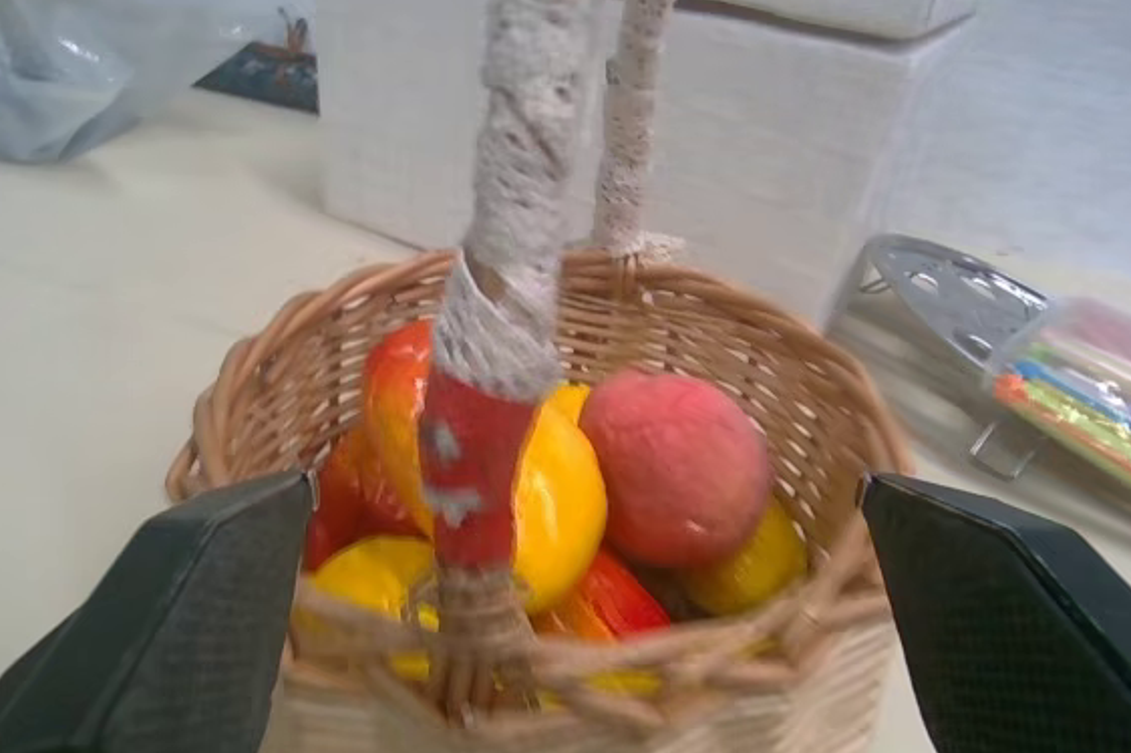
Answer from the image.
For the pink-red peach, is its width over 2.7 centimeters? Yes.
Compute the depth of the pink-red peach in camera coordinates. 22.5 centimeters.
